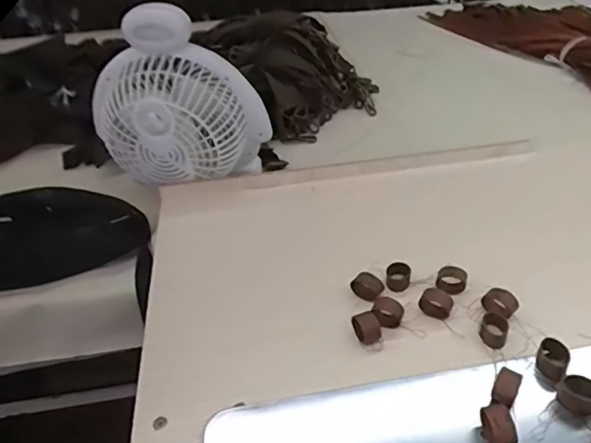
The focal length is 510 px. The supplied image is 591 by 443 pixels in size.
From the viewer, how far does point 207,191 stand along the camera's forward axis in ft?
2.40

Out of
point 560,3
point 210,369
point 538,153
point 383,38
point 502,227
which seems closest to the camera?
point 210,369

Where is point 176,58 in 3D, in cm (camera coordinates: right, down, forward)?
(-16.0, -21.9, 69.5)

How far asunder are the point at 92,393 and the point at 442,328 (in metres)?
0.57

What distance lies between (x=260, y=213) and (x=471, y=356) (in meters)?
0.33

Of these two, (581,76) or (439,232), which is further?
(581,76)

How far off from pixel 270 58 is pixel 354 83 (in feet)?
0.72

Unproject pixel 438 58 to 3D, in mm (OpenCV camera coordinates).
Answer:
(357, -406, 1271)

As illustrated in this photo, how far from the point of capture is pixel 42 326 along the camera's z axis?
0.65 meters

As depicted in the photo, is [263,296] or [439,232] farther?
[439,232]

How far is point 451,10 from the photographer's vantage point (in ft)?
5.34

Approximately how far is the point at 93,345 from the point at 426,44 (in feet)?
3.69

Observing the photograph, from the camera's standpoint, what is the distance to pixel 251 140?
76.2 cm

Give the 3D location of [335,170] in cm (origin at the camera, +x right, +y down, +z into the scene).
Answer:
(6.0, -7.7, 76.7)

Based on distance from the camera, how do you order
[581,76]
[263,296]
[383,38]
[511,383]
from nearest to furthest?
1. [511,383]
2. [263,296]
3. [581,76]
4. [383,38]

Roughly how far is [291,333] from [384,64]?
3.048ft

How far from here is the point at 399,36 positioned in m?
1.43

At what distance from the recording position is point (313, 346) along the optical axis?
50.4 centimetres

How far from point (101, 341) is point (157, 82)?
34.1 centimetres

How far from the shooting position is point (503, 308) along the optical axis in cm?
50.8

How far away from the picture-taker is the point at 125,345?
0.68 metres

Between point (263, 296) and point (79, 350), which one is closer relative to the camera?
point (263, 296)

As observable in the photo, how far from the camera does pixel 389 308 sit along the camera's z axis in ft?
1.69
